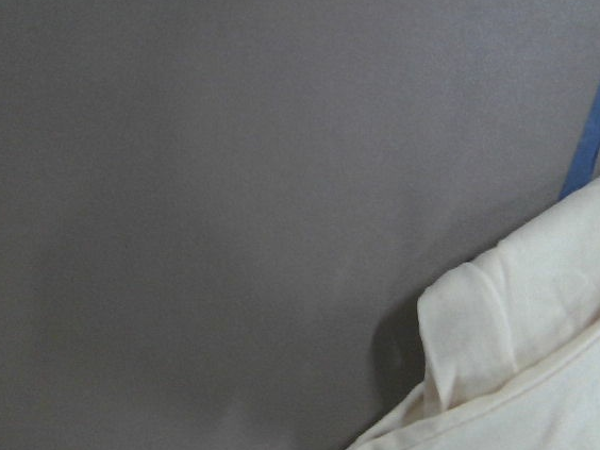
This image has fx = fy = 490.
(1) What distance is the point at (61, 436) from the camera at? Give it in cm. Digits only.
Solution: 14.7
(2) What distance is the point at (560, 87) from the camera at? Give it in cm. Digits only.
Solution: 18.1
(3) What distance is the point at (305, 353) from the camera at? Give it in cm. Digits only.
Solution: 16.0
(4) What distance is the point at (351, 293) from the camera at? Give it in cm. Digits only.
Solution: 16.4
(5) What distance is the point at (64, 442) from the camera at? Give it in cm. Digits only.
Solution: 14.7
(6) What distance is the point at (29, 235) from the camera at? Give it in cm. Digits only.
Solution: 15.0
